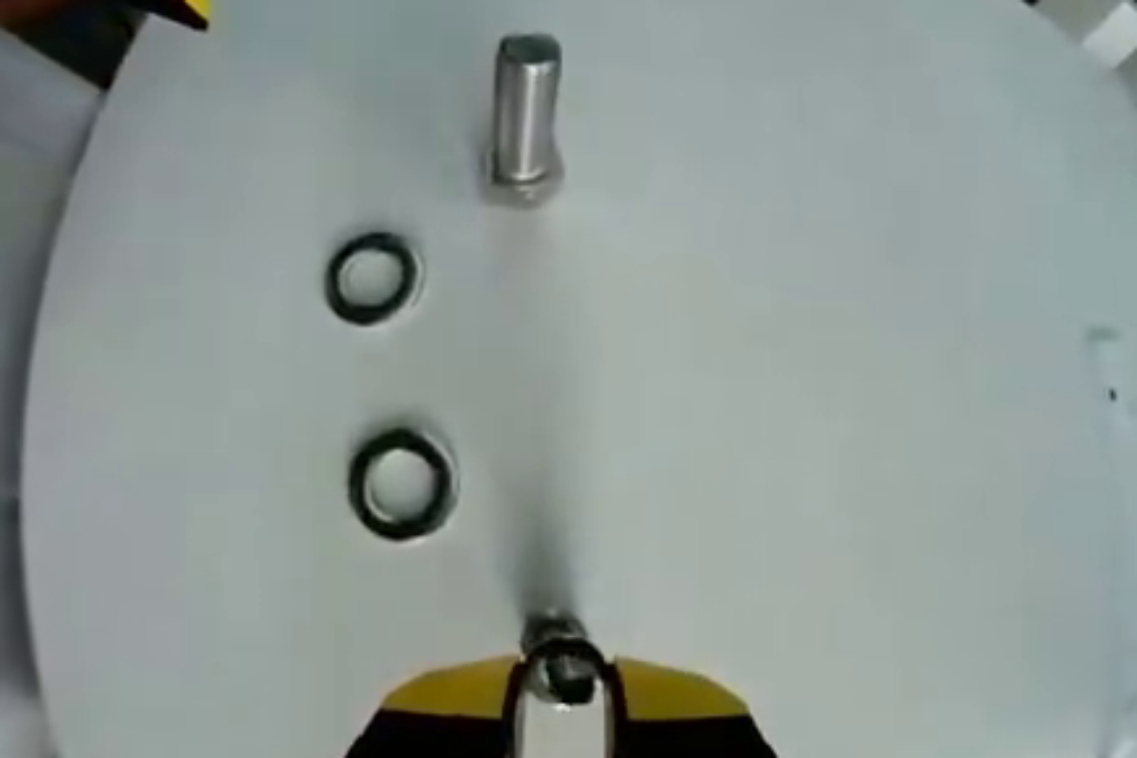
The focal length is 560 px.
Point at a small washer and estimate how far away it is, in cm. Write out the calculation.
Pixel: (401, 437)
Endpoints: (363, 446), (440, 524)
Size in pixels = √((440 − 363)² + (524 − 446)²) = 110 px
Actual size ≈ 3.5 cm
Distance = focal length × actual size / size in pixels = 560 × 3.5 / 110 = 17.8 cm
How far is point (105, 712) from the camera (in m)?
0.14
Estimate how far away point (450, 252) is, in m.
0.19
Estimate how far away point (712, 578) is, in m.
0.17
